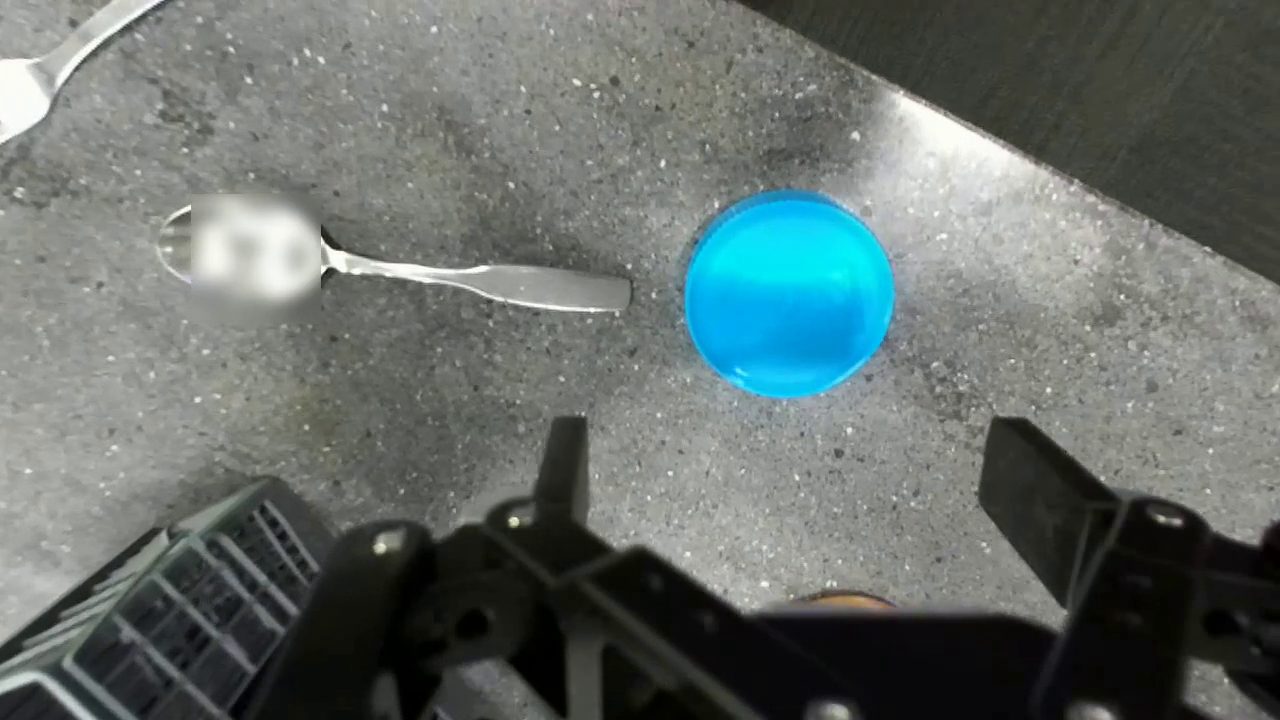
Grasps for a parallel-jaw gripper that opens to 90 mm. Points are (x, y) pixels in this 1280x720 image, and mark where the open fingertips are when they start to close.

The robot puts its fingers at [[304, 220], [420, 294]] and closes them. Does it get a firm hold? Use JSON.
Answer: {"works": false, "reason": "finger_hits_object"}

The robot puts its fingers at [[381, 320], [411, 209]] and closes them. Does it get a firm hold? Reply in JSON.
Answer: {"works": true}

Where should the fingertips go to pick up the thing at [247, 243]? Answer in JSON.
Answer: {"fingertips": [[394, 300], [400, 230]]}

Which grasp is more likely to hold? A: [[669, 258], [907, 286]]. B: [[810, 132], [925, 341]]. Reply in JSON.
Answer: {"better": "A", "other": "slips"}

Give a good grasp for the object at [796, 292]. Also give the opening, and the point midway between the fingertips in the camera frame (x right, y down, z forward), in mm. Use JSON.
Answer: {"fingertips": [[668, 332], [906, 245]], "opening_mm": 90, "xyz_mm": [50, -26, 267]}

